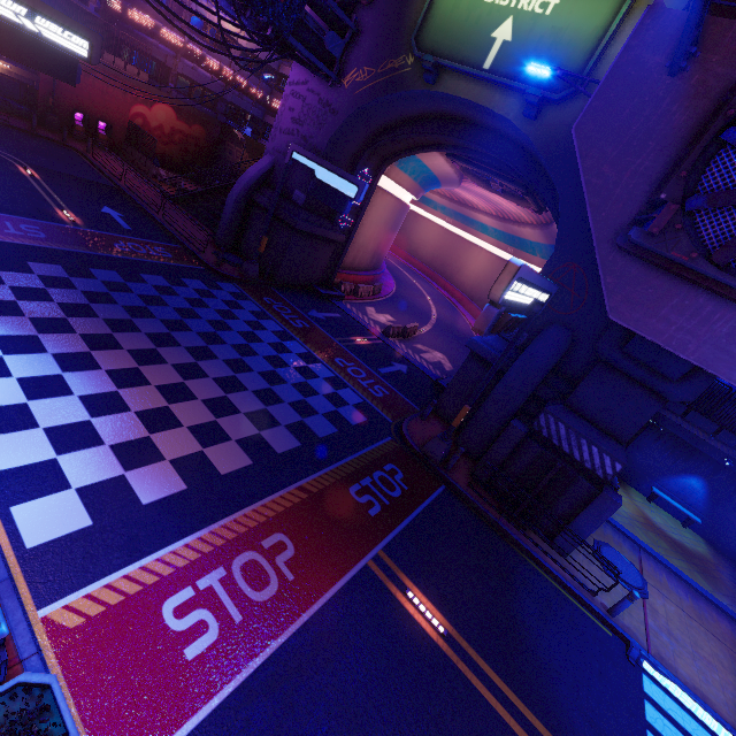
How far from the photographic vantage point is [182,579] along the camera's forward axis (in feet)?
22.1

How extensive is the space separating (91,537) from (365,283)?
91.0 feet

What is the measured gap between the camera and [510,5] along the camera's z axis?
13.8 m

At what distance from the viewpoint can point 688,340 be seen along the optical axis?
8.52 metres

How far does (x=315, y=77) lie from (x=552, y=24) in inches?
471

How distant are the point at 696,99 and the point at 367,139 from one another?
16.3 m

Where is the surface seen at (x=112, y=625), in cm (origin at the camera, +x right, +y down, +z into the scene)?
(-400, 402, 575)

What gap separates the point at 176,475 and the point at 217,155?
3961 centimetres

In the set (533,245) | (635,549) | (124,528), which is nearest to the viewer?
(124,528)

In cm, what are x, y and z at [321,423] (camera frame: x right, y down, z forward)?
(-161, 193, 1274)

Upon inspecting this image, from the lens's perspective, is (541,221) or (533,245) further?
(533,245)

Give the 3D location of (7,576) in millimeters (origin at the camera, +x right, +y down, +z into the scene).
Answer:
(-5400, 3126, 5512)

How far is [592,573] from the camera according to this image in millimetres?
12391

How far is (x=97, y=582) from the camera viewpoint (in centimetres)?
612

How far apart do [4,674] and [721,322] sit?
13.5m

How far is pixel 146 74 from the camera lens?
3075 centimetres

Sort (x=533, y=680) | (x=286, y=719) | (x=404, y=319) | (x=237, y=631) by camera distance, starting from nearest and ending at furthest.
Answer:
(x=286, y=719), (x=237, y=631), (x=533, y=680), (x=404, y=319)

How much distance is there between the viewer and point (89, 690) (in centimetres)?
507

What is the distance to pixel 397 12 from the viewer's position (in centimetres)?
1686

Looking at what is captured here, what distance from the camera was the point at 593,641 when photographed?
1012cm

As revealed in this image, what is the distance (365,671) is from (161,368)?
9552 millimetres

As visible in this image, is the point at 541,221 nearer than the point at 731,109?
No

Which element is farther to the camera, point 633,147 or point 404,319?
point 404,319
